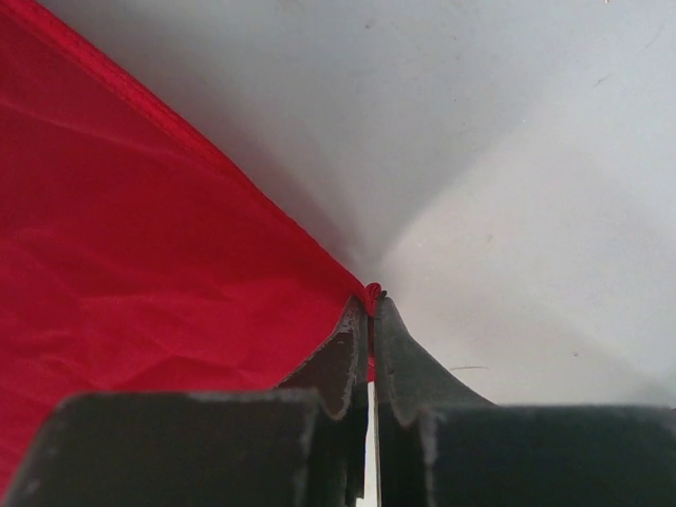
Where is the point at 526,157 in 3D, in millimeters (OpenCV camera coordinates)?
(56, -28, 131)

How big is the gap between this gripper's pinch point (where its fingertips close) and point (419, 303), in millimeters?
29

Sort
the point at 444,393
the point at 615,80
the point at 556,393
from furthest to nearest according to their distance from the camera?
1. the point at 556,393
2. the point at 615,80
3. the point at 444,393

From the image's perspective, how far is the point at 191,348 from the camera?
0.695ft

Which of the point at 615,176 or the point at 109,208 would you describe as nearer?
the point at 615,176

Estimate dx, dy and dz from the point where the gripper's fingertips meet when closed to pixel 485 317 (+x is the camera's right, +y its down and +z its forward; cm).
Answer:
(4.4, 0.7, 1.9)

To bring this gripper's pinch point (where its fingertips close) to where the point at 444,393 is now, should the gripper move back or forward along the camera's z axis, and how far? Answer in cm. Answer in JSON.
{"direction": "back", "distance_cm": 7.3}

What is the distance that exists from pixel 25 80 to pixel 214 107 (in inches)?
2.44

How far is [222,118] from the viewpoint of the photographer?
14.3 centimetres

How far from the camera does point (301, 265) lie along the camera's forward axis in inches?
6.65

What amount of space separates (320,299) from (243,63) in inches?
3.39

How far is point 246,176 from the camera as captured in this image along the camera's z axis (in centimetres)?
15.3

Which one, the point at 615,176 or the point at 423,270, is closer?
the point at 615,176

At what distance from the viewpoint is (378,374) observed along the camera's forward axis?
0.285 feet

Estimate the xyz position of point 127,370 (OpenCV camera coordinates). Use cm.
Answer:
(-10.2, 5.7, 22.9)

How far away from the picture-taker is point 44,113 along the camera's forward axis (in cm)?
15.6

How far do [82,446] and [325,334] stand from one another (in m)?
0.154

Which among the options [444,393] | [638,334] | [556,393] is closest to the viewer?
[444,393]

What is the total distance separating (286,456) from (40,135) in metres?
0.171

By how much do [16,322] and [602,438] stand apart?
25.3 cm

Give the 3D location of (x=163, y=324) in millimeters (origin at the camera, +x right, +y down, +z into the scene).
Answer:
(-76, 31, 205)

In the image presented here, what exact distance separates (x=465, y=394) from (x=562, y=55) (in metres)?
0.092

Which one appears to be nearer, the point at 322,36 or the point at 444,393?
the point at 444,393

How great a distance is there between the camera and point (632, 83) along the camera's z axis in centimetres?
11.4

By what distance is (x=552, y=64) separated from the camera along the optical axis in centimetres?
11.6

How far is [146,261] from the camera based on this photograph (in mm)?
186

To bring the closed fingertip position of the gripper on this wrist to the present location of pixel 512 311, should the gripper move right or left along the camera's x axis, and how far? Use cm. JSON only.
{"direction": "right", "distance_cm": 5.4}
